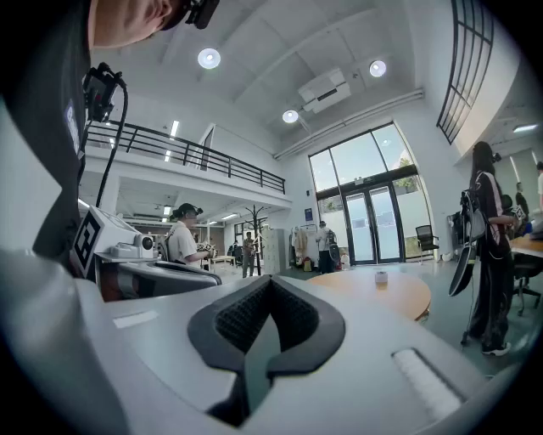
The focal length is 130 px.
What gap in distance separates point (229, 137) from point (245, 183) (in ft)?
6.125

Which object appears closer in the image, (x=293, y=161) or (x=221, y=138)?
(x=221, y=138)

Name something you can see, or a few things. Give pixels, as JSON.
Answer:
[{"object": "table", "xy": [399, 293]}]

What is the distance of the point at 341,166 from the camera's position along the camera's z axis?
3.992 metres

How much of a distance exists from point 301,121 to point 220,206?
4198 millimetres

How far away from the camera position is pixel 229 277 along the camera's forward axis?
4150mm

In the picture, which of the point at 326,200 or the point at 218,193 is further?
the point at 326,200

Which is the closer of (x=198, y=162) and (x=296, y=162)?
(x=198, y=162)

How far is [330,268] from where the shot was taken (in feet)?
10.815

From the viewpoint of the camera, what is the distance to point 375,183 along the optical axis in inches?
126.51

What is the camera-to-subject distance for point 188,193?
2.843m

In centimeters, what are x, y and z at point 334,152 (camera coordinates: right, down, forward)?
(227.9, -224.7, 417.2)

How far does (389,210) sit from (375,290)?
11.672ft

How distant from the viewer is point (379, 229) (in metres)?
3.095

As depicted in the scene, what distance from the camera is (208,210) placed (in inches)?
197.43

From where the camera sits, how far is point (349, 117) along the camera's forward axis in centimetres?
313.6

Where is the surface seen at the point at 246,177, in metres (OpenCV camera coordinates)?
(-0.818, -1.154, 3.983)

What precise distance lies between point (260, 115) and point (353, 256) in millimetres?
5922
